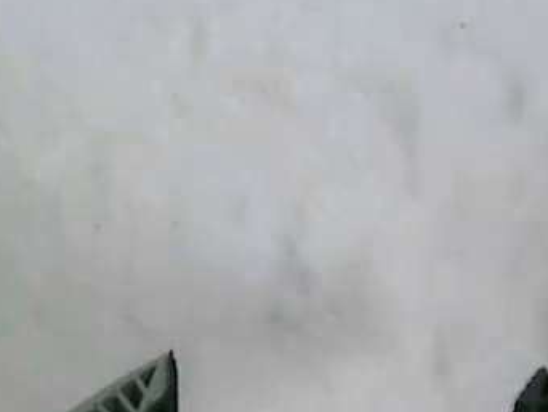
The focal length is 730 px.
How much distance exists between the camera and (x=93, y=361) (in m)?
0.15

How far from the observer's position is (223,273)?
0.15 metres

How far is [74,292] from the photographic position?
5.86 inches

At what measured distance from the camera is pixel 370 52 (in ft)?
0.49

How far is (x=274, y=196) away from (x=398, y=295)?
3.1cm

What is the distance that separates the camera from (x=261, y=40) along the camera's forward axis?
0.15 metres

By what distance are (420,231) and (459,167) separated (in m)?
0.01

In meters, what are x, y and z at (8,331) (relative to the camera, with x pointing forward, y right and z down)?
(0.149, -0.056, 0.026)

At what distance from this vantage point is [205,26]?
150 mm

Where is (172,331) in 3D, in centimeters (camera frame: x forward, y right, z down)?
(14.8, -2.1, 2.6)

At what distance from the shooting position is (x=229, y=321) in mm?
148

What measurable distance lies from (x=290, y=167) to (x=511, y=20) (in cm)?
5.0

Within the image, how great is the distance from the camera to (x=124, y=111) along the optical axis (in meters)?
0.15

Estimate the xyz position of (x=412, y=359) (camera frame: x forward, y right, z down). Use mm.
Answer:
(146, 27, 31)

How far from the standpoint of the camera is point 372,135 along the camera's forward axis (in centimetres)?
14.8

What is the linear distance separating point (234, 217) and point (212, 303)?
0.060ft

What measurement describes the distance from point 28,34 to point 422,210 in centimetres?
8.9
